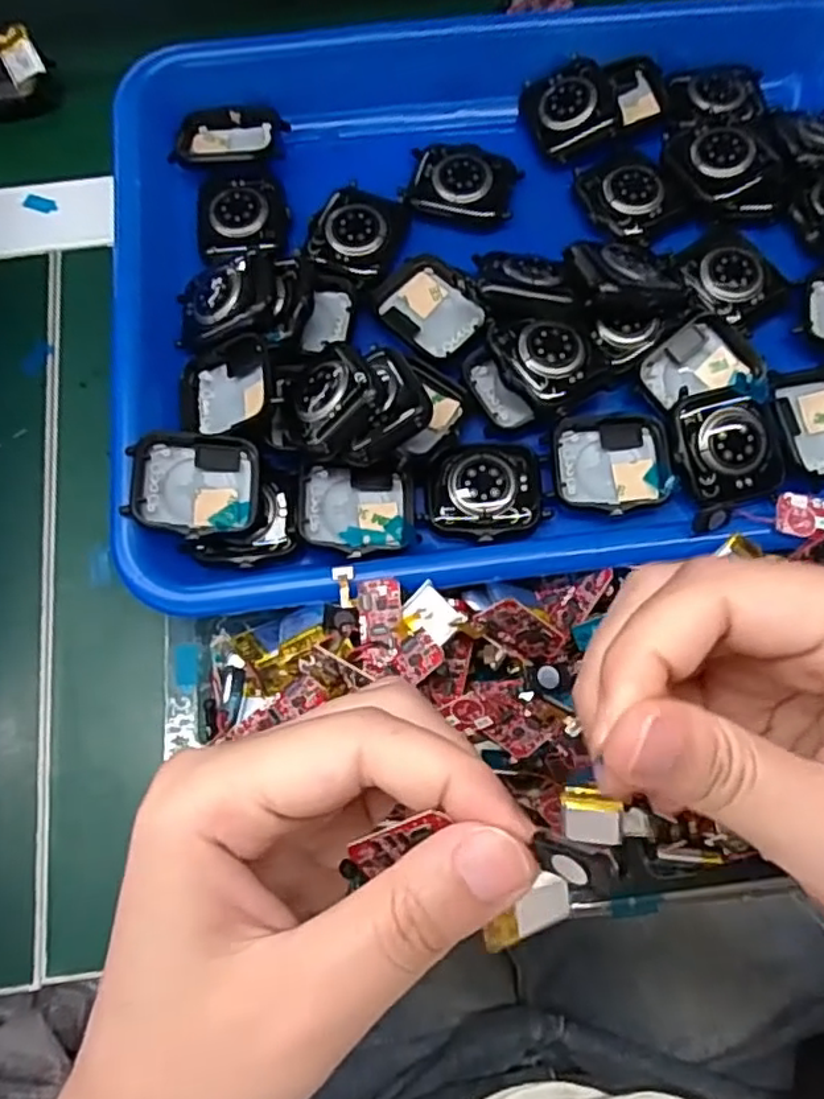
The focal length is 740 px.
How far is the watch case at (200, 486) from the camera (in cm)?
25.7
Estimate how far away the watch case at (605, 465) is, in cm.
27.5
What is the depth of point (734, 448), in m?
0.264
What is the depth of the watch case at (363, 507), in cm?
26.8
